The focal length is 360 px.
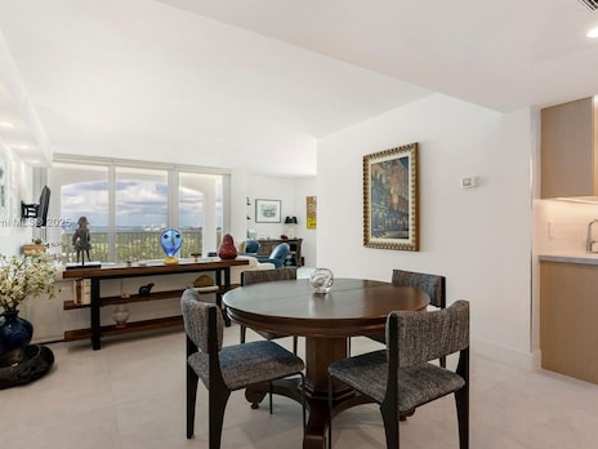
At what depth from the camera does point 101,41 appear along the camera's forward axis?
2607 mm

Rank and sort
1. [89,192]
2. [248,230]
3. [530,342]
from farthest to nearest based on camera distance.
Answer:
[248,230] > [89,192] > [530,342]

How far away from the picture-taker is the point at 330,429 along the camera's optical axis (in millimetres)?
1849

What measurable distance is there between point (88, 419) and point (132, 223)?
595cm

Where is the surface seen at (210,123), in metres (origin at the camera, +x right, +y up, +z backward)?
(-1.10, 1.28, -4.66)

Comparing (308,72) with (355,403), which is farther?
(308,72)

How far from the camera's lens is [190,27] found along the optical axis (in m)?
2.38

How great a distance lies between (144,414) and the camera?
2.28 meters

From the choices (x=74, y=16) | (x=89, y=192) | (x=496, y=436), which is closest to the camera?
(x=496, y=436)

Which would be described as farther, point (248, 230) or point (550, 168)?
point (248, 230)

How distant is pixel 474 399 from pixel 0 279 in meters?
3.44

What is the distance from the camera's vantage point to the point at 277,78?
3141 mm

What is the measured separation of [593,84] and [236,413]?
127 inches

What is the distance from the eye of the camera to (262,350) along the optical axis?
200 centimetres

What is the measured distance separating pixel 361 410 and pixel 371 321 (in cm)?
92

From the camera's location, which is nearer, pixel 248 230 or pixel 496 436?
pixel 496 436

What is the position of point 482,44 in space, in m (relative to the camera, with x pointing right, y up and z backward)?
(1.00, 0.98, -1.91)

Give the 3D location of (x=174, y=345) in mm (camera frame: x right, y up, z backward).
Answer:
(-1202, -1178, -3615)

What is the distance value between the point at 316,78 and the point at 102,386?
2.93 m

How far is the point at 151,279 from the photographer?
4.20 m

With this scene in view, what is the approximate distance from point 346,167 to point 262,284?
254cm

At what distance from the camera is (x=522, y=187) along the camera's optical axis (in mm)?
2819

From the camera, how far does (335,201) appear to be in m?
4.83
